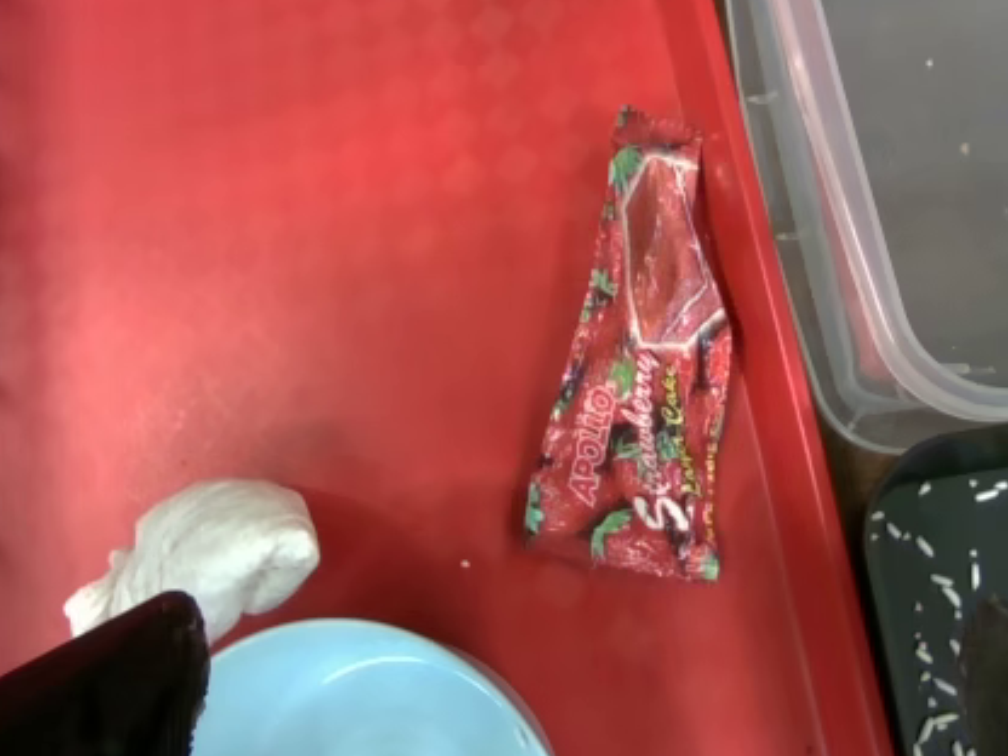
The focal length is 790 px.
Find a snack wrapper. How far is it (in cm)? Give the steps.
Pixel: (619, 507)
Endpoints: (621, 565), (647, 117)
Apparent span = √((647 − 621)² + (565 − 117)²) = 449 px
Physical span ≈ 13.2 cm
Depth = focal length × physical span ÷ apparent span = 790 × 13.2 ÷ 449 = 23.2 cm
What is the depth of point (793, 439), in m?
0.216
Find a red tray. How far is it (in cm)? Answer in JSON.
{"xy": [241, 117], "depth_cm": 27.3}
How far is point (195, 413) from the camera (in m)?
0.254
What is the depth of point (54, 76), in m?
0.288
